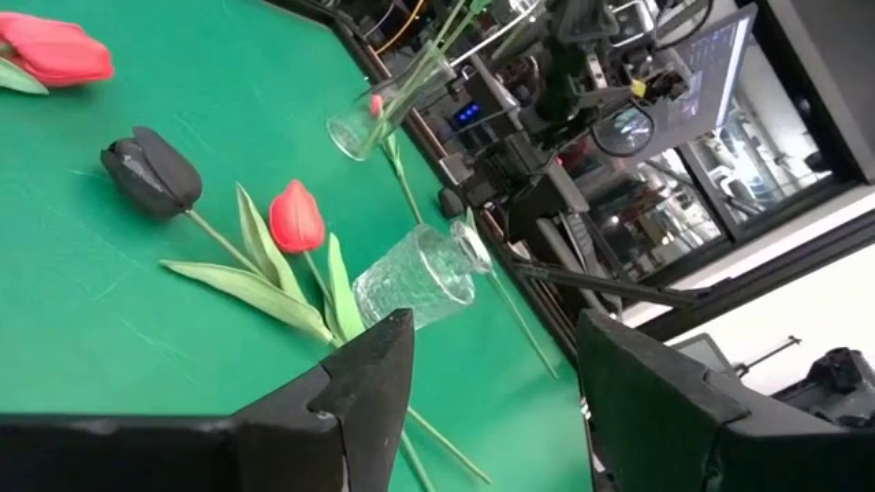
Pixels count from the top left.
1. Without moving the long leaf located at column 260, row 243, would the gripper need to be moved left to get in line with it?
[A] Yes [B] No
[A] Yes
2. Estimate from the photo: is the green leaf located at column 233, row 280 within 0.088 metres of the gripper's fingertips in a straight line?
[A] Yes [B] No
[B] No
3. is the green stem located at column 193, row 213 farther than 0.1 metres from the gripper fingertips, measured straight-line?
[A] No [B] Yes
[B] Yes
